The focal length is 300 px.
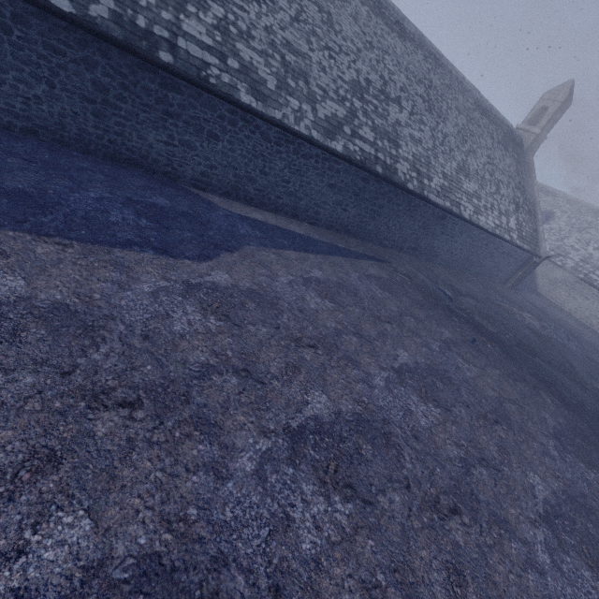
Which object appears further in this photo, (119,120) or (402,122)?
(402,122)

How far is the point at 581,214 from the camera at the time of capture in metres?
31.0

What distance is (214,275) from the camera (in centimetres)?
636

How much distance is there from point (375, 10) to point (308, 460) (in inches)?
719

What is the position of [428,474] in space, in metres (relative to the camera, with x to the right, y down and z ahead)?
(2.01, 2.74, 4.67)

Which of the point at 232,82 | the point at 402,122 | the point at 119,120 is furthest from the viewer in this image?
the point at 402,122

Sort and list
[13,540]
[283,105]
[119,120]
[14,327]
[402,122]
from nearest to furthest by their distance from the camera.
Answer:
1. [13,540]
2. [14,327]
3. [119,120]
4. [283,105]
5. [402,122]

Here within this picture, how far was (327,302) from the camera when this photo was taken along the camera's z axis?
7.67 meters

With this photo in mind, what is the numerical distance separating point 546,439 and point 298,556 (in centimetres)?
727

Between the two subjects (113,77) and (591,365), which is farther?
(591,365)

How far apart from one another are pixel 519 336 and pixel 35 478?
1621 centimetres

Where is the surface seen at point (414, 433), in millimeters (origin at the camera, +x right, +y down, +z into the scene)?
(2016, 2361, 5266)

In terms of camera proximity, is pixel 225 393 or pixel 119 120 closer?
pixel 225 393

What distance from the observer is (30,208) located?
5.41 metres

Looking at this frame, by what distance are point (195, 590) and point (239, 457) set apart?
1203mm

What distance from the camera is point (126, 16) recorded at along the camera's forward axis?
7.03 meters

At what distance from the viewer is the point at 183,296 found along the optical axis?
17.7 ft

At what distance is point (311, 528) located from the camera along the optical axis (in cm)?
331

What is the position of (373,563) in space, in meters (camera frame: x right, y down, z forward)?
(0.82, 2.93, 3.32)

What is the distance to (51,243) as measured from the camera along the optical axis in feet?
16.2

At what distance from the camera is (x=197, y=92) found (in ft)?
26.8

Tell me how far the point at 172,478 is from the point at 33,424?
145 centimetres

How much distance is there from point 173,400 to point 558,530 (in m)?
6.55
